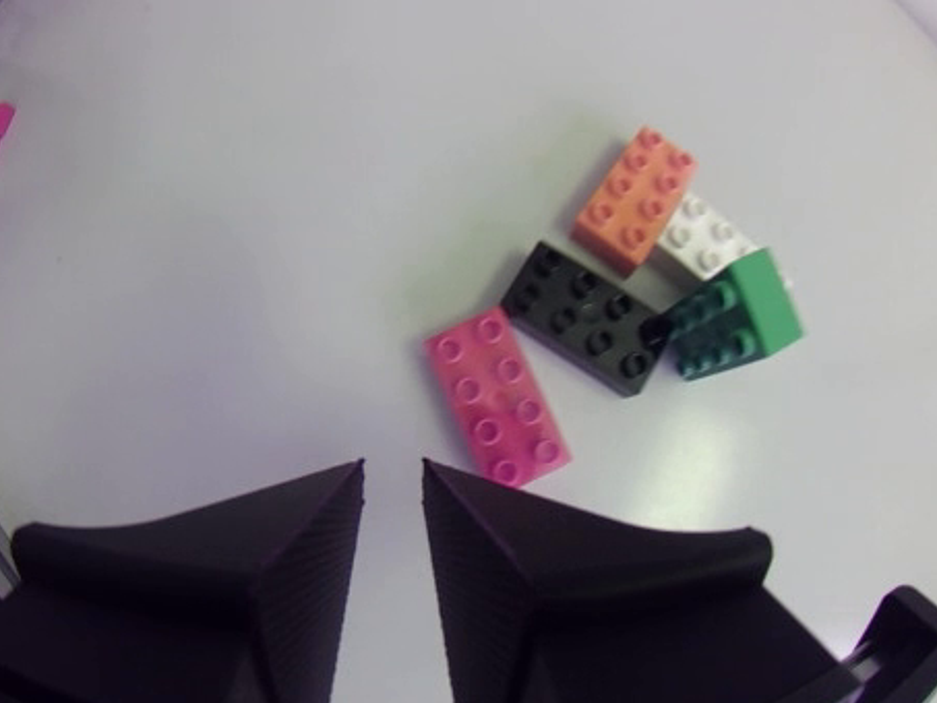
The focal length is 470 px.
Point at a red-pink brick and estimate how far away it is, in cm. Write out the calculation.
Pixel: (495, 398)
Opposite edges: (459, 324), (531, 480)
Size in pixels = sqrt((531 - 459)^2 + (480 - 324)^2) = 172 px
Actual size ≈ 6.2 cm
Depth = focal length * actual size / size in pixels = 470 * 6.2 / 172 = 16.9 cm
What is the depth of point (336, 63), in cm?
22.7
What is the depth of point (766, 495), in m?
0.154
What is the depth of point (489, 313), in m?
0.170
